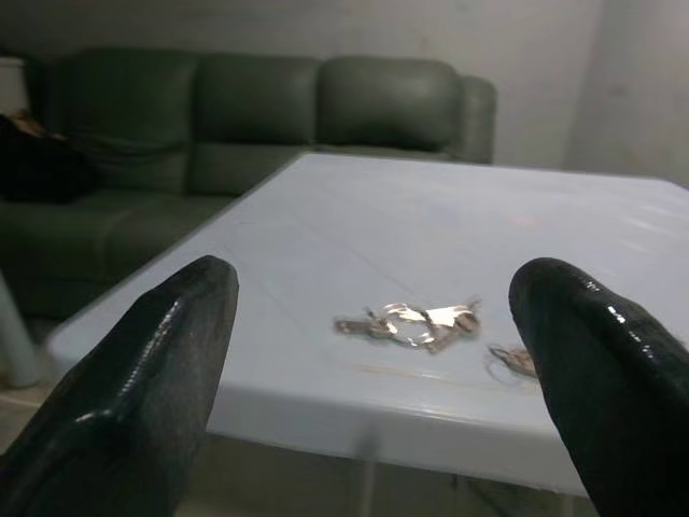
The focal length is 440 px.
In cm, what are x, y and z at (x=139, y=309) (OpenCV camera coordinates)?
(-3.2, 0.9, 7.0)

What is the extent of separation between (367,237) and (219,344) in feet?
1.353

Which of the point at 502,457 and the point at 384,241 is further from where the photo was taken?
the point at 384,241

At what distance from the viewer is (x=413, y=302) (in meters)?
0.355

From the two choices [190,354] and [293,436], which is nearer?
[190,354]

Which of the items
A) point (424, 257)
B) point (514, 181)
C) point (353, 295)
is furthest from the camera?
point (514, 181)

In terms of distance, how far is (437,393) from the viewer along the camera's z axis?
0.257 m

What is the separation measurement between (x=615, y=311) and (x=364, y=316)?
0.264m

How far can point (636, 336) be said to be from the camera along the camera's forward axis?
0.218 ft

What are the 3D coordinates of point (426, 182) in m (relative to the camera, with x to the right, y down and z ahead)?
(0.158, -0.130, 0.819)

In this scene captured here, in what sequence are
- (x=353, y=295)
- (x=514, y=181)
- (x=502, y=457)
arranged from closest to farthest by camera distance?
(x=502, y=457), (x=353, y=295), (x=514, y=181)

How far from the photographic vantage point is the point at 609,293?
78 mm

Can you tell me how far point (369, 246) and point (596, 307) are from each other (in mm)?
398

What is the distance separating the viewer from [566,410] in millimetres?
81

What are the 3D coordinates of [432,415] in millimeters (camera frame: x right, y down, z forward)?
(50, 90, 242)

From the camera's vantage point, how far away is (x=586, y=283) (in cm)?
8.1

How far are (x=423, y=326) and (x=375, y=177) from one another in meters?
0.547

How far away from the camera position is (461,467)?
0.797 ft

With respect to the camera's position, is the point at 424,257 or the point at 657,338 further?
the point at 424,257

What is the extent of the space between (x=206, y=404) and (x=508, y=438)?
0.672 ft

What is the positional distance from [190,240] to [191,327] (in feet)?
1.340

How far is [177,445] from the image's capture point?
6.9 centimetres

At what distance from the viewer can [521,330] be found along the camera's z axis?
0.101 meters
